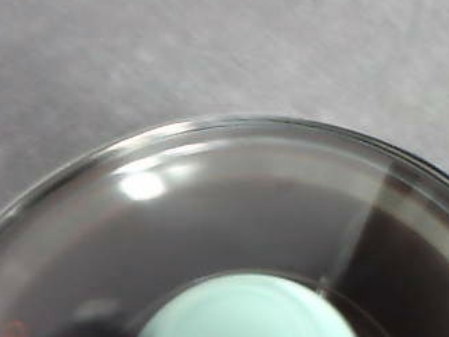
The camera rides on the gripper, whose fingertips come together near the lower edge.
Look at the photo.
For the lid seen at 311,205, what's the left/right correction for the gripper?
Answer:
right by 0.1 cm
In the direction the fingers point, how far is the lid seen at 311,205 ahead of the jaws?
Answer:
5.3 cm
